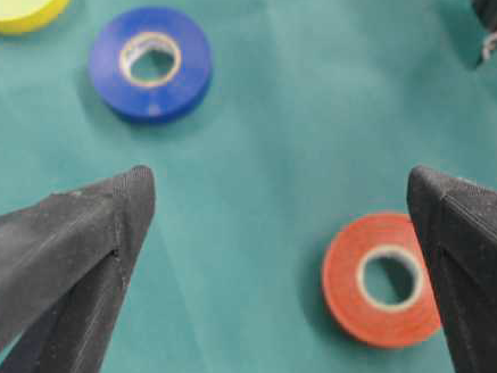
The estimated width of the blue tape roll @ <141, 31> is seventy-six millimetres.
